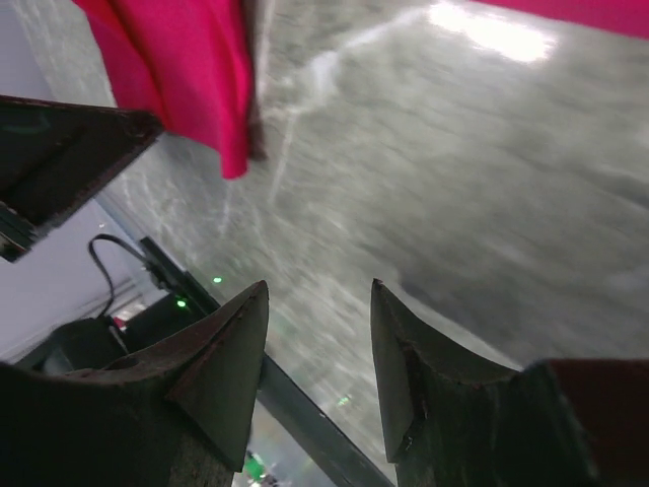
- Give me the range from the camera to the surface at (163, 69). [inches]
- Roughly 7.6 in
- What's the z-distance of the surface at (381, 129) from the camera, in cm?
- Roughly 11.9 cm
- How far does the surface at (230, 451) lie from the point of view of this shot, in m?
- Roughly 0.096 m
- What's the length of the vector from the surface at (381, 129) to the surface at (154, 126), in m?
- Roughly 0.140 m
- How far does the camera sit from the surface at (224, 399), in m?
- Roughly 0.091 m
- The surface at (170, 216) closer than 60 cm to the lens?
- Yep
